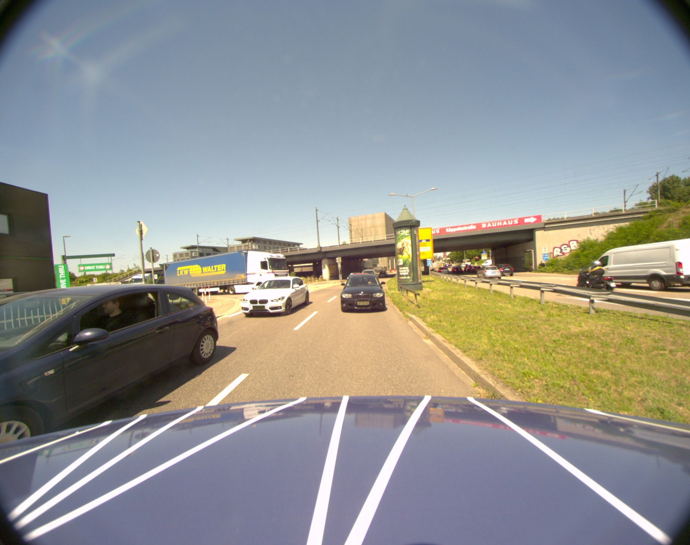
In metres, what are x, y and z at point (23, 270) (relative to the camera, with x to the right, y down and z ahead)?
(-17.80, -0.25, 13.35)

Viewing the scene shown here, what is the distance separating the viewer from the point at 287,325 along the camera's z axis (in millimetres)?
7908

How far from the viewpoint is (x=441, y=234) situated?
38.7 metres

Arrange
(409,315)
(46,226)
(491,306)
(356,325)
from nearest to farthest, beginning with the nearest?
(356,325) < (409,315) < (491,306) < (46,226)

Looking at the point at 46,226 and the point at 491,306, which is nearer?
the point at 491,306

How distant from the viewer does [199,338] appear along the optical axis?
4.11m

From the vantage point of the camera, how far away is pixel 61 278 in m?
12.4

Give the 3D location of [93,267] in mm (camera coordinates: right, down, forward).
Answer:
(-13118, -426, 12581)

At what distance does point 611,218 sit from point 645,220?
2914 mm

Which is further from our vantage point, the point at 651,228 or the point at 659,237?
the point at 651,228

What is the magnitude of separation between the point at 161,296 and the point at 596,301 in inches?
392

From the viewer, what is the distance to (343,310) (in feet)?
30.1

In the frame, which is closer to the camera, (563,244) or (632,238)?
(632,238)

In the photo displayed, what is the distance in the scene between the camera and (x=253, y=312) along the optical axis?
28.7 ft

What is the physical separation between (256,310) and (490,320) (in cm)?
759

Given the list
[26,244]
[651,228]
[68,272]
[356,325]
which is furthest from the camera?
[651,228]

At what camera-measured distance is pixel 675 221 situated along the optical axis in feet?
81.8

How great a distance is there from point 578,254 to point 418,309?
2985 centimetres

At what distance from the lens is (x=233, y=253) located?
23.0 meters

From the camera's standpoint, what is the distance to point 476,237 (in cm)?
3828

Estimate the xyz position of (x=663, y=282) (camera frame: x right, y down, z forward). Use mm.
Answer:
(15677, 361, 11966)

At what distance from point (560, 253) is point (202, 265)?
4394 cm

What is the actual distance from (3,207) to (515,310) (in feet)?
81.2
